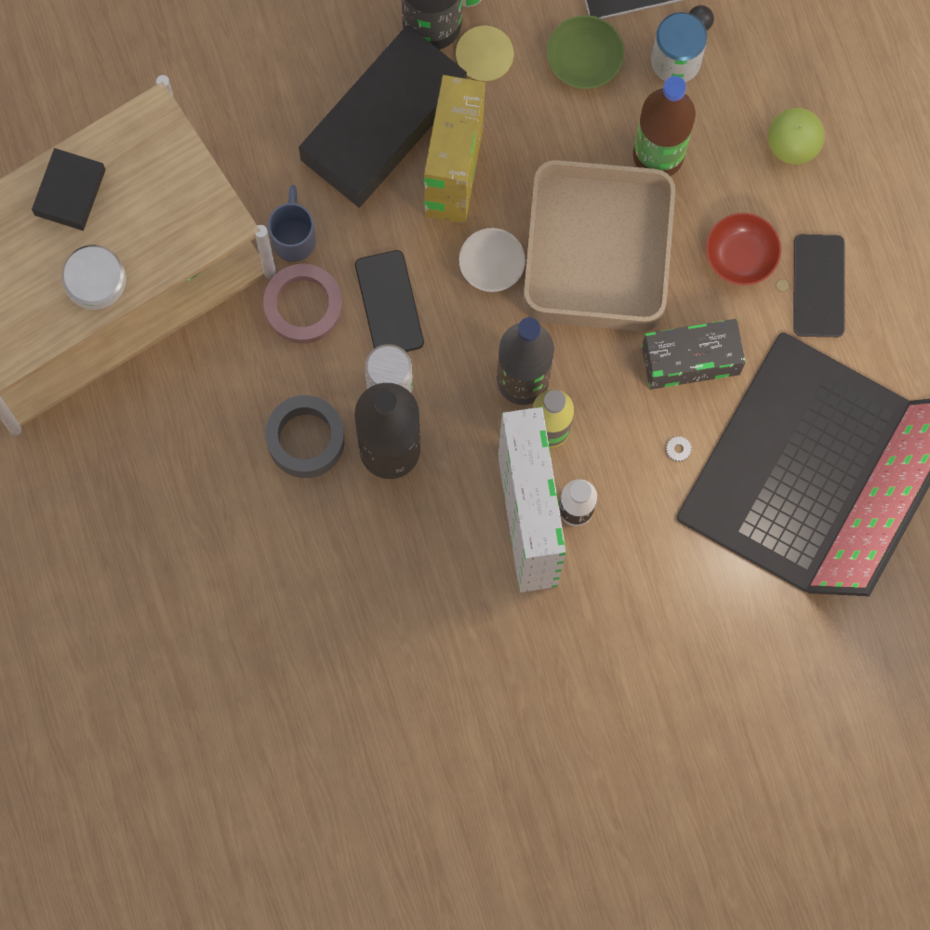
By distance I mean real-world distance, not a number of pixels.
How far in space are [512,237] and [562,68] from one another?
0.27m

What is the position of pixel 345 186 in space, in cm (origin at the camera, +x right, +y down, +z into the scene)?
(-17.3, -40.2, 411.1)

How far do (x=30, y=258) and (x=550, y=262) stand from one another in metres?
0.76

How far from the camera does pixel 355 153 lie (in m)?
4.11

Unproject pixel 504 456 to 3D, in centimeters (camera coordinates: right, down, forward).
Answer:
(5.4, -1.2, 391.2)

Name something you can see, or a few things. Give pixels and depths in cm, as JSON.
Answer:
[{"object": "bowl", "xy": [585, 51], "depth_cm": 421.2}, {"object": "can", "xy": [389, 366], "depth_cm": 399.2}]

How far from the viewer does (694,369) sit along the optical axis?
4.04 m

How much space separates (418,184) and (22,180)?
1.938 feet

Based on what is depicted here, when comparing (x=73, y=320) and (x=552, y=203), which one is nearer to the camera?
(x=73, y=320)

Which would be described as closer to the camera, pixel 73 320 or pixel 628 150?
pixel 73 320

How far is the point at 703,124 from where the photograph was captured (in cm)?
419.5

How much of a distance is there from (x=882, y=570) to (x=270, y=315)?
3.120 feet

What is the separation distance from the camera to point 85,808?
3.99 meters

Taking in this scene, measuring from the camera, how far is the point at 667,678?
4030 millimetres

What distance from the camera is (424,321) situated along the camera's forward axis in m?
4.13

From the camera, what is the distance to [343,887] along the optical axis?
13.019ft

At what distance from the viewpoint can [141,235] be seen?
3927mm
